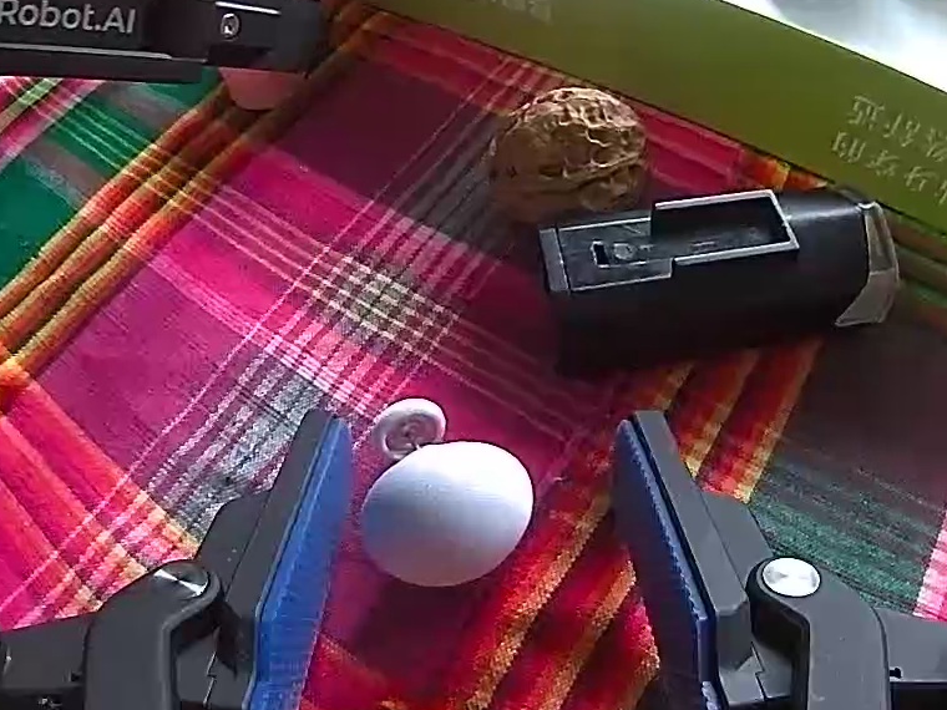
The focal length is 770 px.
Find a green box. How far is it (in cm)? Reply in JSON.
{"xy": [732, 55], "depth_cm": 15.4}
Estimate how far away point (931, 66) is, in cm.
18.8
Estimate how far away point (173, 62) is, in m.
0.11
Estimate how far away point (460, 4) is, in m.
0.19
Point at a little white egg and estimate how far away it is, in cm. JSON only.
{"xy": [447, 511], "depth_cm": 10.0}
